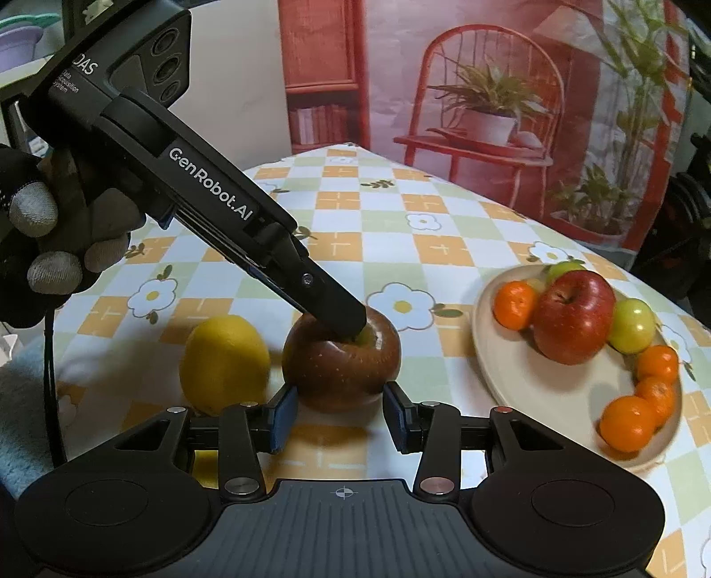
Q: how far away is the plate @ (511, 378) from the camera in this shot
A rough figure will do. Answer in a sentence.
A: I'd say 200 mm.
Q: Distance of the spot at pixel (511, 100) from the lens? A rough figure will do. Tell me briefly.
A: Maybe 638 mm.
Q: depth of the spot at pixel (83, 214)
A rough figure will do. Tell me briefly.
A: Approximately 110 mm.
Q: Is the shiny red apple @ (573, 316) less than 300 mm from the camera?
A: yep
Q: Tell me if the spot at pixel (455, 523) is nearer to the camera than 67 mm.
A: yep
